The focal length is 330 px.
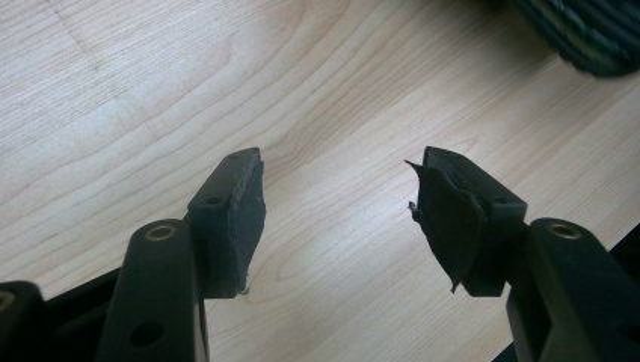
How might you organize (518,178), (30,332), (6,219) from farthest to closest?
1. (518,178)
2. (6,219)
3. (30,332)

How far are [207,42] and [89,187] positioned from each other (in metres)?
0.099

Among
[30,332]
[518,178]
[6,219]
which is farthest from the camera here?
[518,178]

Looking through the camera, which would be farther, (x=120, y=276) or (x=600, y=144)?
(x=600, y=144)

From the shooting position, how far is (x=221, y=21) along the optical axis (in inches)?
7.25

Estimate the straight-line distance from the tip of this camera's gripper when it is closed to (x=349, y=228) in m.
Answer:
0.093

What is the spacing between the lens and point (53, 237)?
0.533ft

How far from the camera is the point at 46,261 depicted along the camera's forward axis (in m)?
0.162

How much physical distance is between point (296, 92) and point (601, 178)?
0.226 metres

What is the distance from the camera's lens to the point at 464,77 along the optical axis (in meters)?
0.214

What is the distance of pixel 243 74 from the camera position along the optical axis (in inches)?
7.31

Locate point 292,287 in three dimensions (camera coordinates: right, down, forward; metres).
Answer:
(-0.016, 0.060, 0.186)

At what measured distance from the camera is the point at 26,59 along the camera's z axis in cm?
16.4

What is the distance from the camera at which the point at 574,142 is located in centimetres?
23.0

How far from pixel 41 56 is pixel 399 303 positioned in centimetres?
23.7

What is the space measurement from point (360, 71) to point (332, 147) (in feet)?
0.164

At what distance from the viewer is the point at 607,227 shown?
233mm

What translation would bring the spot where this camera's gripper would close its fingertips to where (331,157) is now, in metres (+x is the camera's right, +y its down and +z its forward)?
(0.002, -0.009, 0.086)

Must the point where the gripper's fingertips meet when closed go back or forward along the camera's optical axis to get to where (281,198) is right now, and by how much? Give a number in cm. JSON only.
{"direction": "forward", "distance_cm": 7.9}

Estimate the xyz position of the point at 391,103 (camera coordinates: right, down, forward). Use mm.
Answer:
(44, -48, 203)

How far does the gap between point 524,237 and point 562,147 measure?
0.200 m

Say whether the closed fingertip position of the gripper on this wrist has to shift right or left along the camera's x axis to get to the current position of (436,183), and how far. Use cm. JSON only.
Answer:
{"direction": "right", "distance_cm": 3.0}

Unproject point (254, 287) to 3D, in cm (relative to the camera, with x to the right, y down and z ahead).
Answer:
(-3.7, 5.9, 18.2)

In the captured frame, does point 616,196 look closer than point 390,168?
No

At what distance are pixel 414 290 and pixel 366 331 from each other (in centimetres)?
3.8

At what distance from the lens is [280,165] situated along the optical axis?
188 millimetres

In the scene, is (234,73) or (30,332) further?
(234,73)
